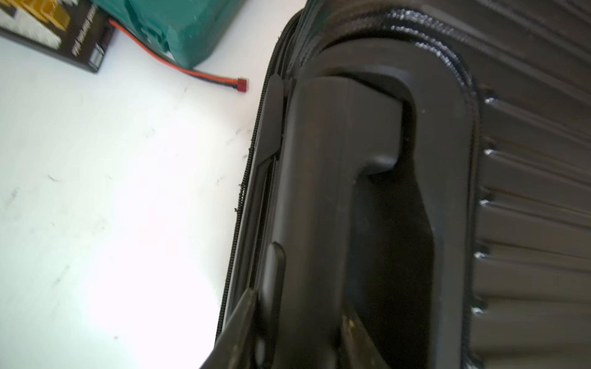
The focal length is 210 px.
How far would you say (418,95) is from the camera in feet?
0.259

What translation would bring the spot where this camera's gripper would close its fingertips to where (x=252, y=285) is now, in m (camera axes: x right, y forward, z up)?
(-0.023, 0.014, 0.000)

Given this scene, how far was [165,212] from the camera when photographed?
0.227m

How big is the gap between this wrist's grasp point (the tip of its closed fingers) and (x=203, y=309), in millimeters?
194

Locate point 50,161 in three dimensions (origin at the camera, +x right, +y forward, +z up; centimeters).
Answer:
(-23.7, 19.9, 2.0)

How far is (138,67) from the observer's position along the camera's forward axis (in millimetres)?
222

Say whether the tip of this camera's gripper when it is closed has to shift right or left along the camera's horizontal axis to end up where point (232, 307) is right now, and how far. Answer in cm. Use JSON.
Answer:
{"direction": "left", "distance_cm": 3.3}

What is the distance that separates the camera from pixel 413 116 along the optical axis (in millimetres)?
80

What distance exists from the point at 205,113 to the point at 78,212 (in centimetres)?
15.6

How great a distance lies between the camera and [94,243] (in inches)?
8.19

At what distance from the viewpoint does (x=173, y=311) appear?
227 millimetres

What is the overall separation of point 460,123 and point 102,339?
33.6 cm

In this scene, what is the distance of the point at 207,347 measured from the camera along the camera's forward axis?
9.27 inches

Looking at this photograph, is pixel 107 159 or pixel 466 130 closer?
pixel 466 130

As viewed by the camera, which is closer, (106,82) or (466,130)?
(466,130)

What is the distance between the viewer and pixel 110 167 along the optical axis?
0.213 meters

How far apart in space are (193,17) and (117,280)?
0.834 feet

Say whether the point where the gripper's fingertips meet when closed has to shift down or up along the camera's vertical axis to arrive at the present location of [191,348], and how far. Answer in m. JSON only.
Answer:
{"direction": "down", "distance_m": 0.123}

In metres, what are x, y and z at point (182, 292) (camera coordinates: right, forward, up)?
(-0.125, 0.230, -0.114)

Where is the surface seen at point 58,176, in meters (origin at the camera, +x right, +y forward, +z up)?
(-0.231, 0.201, 0.007)

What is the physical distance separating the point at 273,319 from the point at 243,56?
27.2 cm

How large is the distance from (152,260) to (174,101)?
0.544 ft

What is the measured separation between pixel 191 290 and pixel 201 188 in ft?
0.352

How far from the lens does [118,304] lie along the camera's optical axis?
212 mm

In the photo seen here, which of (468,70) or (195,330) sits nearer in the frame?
(468,70)
